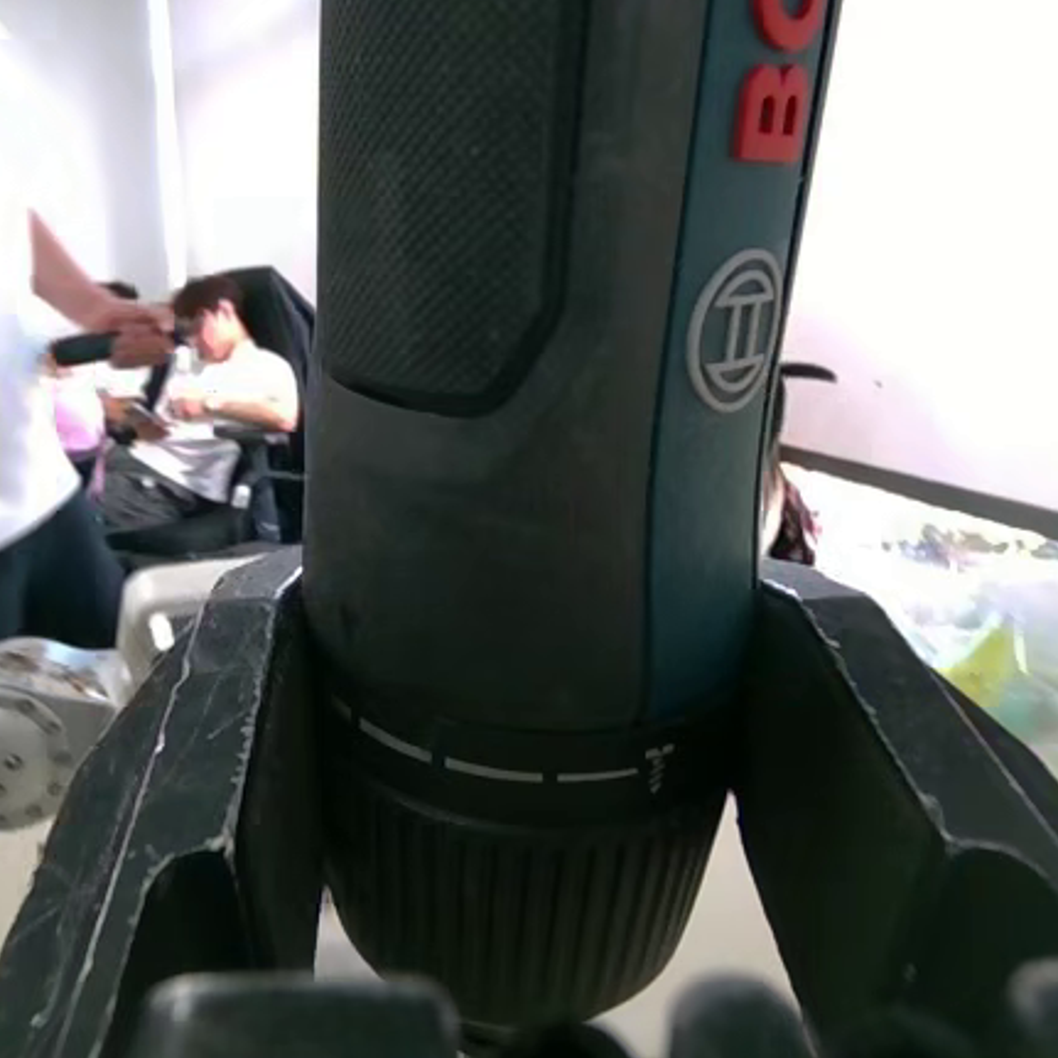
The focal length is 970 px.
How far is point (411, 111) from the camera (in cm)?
6.2
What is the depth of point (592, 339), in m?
0.063
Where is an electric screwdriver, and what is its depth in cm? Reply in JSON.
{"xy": [573, 89], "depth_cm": 5.9}
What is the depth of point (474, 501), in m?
0.067
